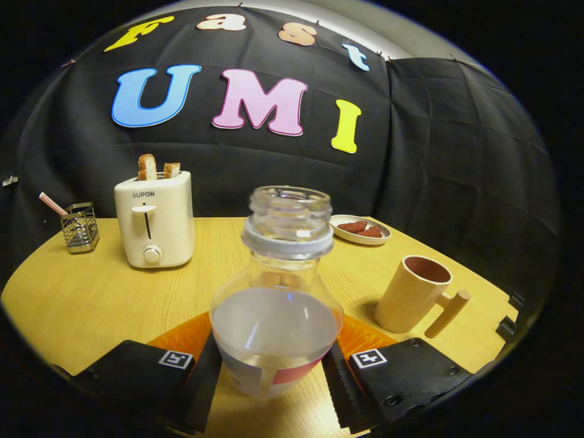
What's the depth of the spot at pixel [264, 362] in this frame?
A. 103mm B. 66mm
B
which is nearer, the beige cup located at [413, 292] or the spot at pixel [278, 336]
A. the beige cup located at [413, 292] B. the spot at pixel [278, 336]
B
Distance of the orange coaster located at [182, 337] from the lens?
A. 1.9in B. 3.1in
B
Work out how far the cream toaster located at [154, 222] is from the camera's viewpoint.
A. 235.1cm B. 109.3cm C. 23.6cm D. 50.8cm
C
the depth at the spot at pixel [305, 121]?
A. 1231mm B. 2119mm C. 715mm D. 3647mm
C
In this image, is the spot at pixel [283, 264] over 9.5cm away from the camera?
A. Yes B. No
B
